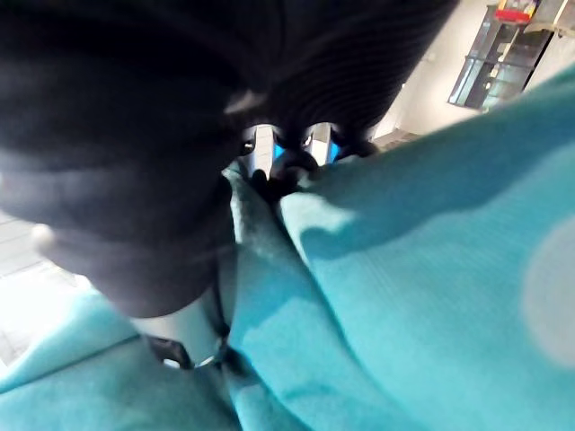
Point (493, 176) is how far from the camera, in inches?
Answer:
3 inches
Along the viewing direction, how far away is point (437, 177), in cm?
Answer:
7 centimeters
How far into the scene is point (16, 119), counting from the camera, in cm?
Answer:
4 centimeters
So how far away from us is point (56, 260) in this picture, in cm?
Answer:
7 centimeters
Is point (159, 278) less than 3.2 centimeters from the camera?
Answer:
no
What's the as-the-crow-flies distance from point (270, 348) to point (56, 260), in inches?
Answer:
3 inches
